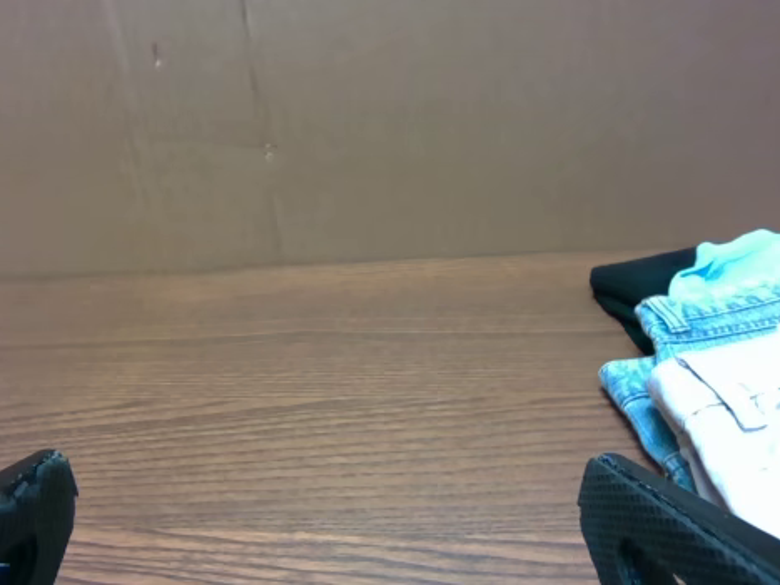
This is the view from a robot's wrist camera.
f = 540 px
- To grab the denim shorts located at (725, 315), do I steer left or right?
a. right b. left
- a. right
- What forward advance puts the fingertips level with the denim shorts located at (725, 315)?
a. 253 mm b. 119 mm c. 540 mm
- a. 253 mm
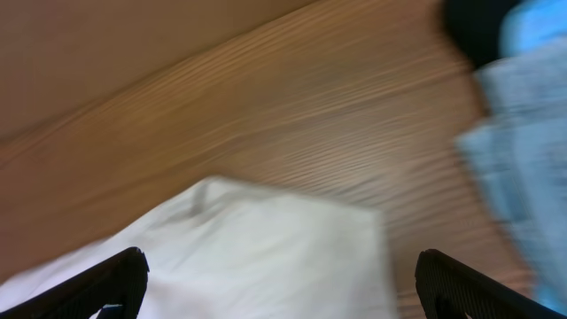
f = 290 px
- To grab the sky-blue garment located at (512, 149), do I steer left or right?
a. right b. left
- a. right
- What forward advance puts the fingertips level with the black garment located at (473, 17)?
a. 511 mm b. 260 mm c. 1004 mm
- b. 260 mm
